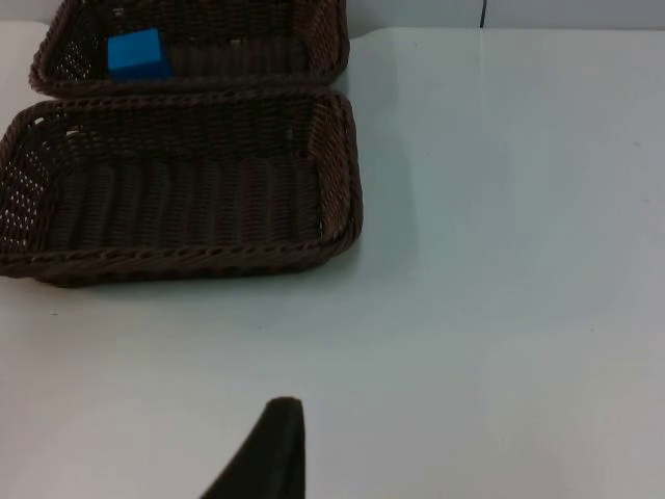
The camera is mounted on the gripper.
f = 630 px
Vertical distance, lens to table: 0.390 m
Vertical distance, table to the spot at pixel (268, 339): 0.000 m
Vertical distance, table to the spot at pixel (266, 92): 0.068 m
